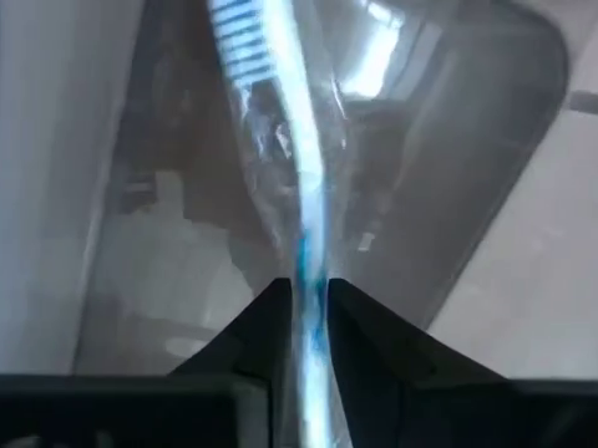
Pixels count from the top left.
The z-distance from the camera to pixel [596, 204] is 5.7 inches.
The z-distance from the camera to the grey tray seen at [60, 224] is 4.6 inches.
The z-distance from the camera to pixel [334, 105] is 4.6 inches.
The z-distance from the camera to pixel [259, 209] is 4.9 inches.
